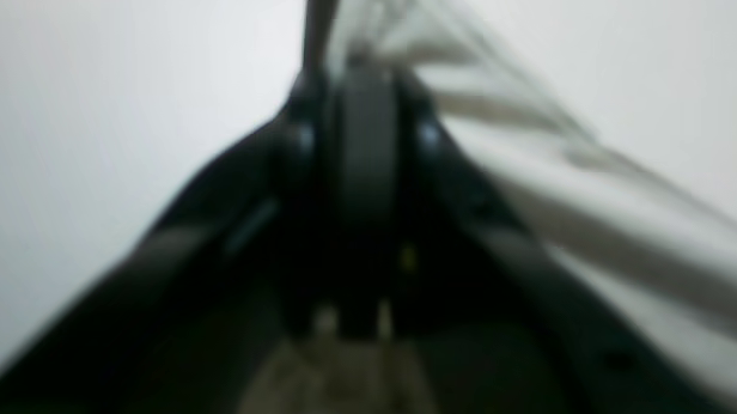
**Question:** What's the range from the camera to the spot at pixel 54,247? Measure in millimetres.
**Answer:** Approximately 192 mm.

**Question:** Any idea how far the spot at pixel 531,44 is from the spot at pixel 141,298? Measure in millimetres.
**Answer:** Approximately 213 mm.

**Question:** The spot at pixel 83,257 vs the spot at pixel 531,44: is the first one farther from the camera? Yes or no?
**Answer:** No.

**Question:** Distance, the spot at pixel 604,126 to the spot at pixel 170,96? Measure in millimetres.
**Answer:** Approximately 159 mm.

**Question:** Tell me the distance from the camera to the spot at pixel 141,298. Measure in millimetres.
**Answer:** Approximately 68 mm.

